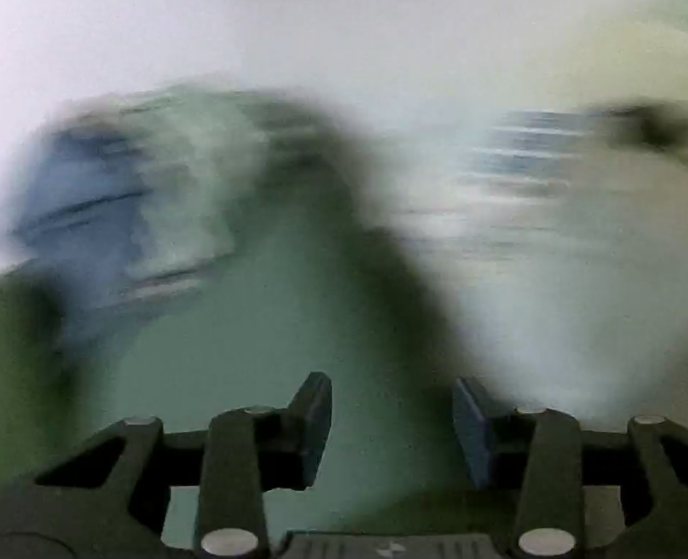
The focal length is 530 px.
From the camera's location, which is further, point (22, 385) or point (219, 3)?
point (219, 3)

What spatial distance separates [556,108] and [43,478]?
0.607 metres

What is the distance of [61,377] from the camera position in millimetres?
392

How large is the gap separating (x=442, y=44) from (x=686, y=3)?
44.1 centimetres

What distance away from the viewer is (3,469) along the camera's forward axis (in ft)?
1.114

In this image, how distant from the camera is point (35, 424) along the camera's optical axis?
34.3 cm

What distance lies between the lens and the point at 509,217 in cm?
50.2

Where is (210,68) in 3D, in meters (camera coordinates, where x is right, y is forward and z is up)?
(-0.165, 0.605, 0.252)

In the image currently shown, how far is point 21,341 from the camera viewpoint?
0.392m

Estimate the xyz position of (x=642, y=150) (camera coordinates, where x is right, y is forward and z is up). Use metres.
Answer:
(0.308, 0.488, 0.133)

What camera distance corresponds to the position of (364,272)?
388mm

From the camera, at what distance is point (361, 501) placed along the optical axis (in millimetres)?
237

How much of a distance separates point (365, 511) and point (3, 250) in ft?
2.143

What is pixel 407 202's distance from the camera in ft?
1.928

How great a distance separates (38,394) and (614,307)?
461 mm

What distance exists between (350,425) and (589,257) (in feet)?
0.927

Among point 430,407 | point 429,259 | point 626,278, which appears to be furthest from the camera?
point 429,259

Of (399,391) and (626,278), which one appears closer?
(399,391)

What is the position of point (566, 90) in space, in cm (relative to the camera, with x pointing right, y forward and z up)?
(27.9, 61.3, 23.9)

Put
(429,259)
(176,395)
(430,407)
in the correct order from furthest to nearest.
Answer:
(429,259) → (176,395) → (430,407)

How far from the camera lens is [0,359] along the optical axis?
1.356ft

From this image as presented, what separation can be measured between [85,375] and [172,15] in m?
0.411

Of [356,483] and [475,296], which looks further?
[475,296]
